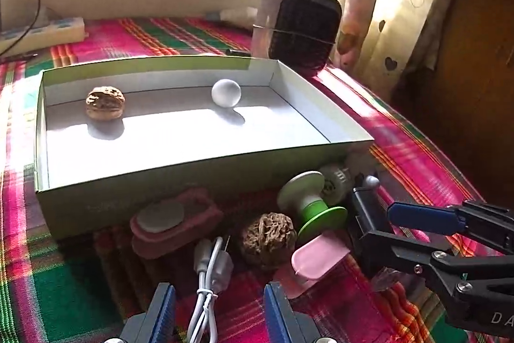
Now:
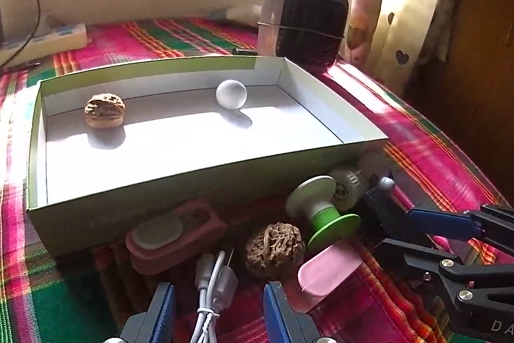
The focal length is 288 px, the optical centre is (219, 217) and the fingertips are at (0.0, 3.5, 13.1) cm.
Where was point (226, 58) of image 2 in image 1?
[220, 58]
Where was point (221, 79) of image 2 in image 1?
[217, 78]
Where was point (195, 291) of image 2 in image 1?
[194, 275]
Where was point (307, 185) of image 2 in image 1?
[298, 179]
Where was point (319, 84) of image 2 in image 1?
[310, 87]
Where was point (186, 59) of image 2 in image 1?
[183, 57]
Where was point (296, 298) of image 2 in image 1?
[289, 282]
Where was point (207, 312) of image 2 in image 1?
[207, 293]
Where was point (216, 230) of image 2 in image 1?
[213, 217]
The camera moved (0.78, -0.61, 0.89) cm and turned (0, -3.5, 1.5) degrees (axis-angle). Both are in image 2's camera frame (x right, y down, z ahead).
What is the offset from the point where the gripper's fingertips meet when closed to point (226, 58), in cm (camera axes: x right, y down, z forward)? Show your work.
In image 1: (220, 58)
Lens distortion: too large to triangulate
Depth ≈ 23.9 cm
Right of the camera ≈ 0.6 cm
Down from the camera ≈ -14.8 cm
Offset = (right, down, depth) - fingertips = (0.6, -14.8, 23.9) - (0.0, 3.5, 13.1) = (0.6, -18.3, 10.8) cm
Between the fingers? no
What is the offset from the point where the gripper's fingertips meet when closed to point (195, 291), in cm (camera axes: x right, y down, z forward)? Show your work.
In image 1: (194, 275)
Lens distortion: small
Without the rotation = (194, 275) rotated by (0, 3.5, -1.5) degrees = (213, 275)
Shift in x = 213 - 195 = 18 px
Pixels from centre = 213 - 219 = -6 px
Depth = (focal length · move right - pixels from centre · move ahead) / shift = (288 · 0.78 - (-6) · 0.89) / 18 = (224.64 - (-5.34)) / 18 = 229.98 / 18 = 12.8 cm
Right of the camera = (x - centre x) · depth / focal length = (195 - 219) · 12.8 / 288 = -1.1 cm
Down from the camera = (y - centre y) · depth / focal length = (291 - 217) · 12.8 / 288 = 3.3 cm
Offset = (right, down, depth) - fingertips = (-1.1, 3.3, 12.8) - (0.0, 3.5, 13.1) = (-1.1, -0.2, -0.3) cm
Between the fingers? yes
